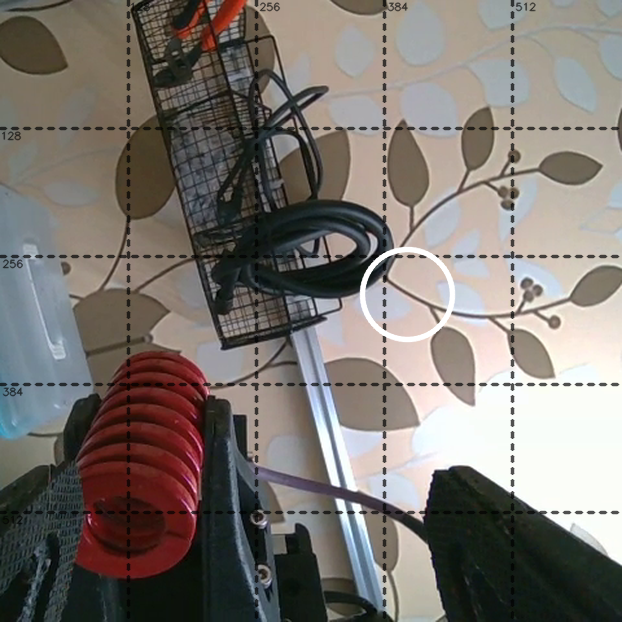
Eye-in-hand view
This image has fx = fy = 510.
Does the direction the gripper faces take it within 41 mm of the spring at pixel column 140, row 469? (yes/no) Yes.
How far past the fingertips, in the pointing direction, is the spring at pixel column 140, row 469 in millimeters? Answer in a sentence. The spring at pixel column 140, row 469 lies ahead of the gripper tips, along the gripper axis, by 9 mm.
